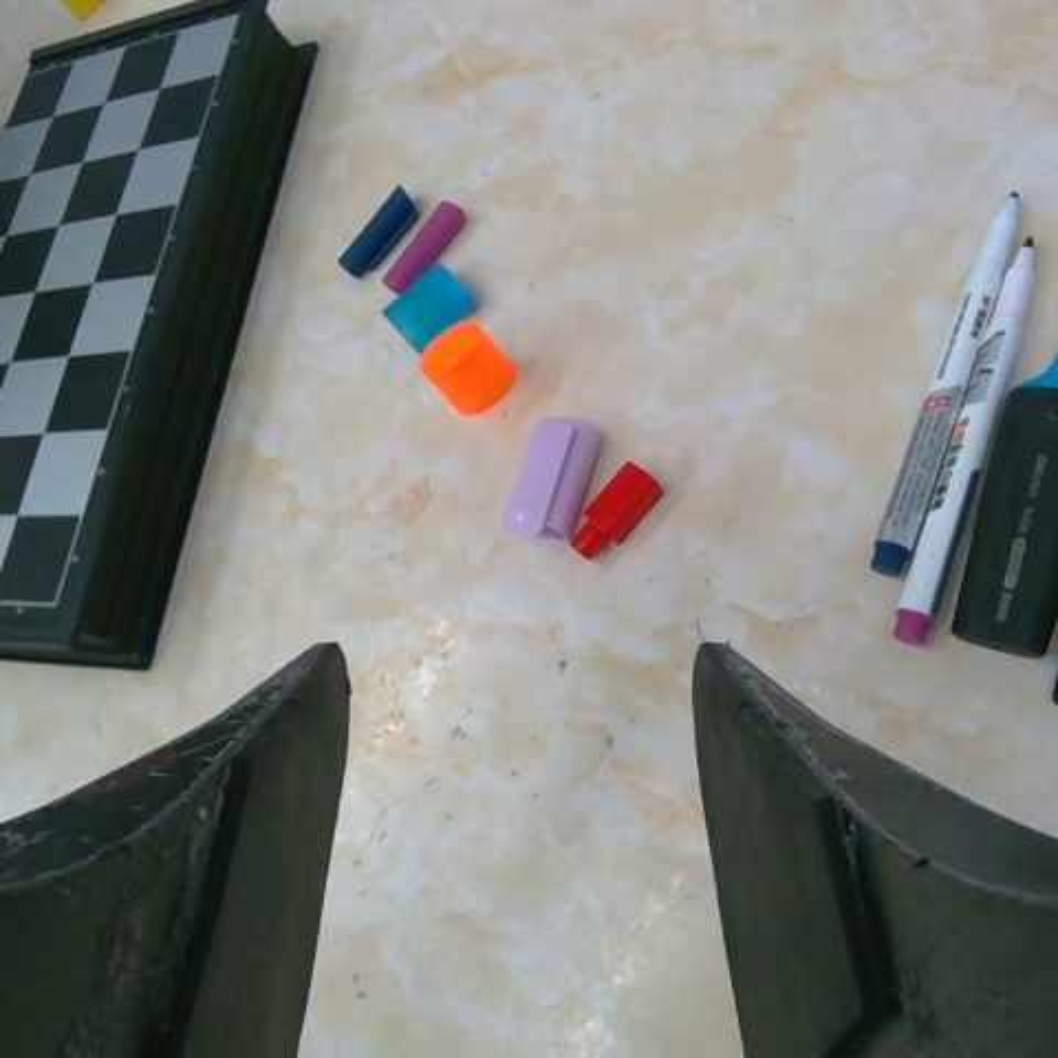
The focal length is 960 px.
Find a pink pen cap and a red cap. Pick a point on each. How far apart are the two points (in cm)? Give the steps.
Pink pen cap: at (563, 446), depth ≈ 31.5 cm
Red cap: at (627, 497), depth ≈ 30.6 cm
Difference across the image ≈ 2.7 cm
Depth difference = 31.5 - 30.6 = 0.9 cm
Straight-line distance = √(difference across the image² + depth difference²) = √(2.7² + 0.9²) = 2.8 cm
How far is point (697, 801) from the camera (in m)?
0.276
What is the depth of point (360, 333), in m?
0.391
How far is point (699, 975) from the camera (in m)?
0.260
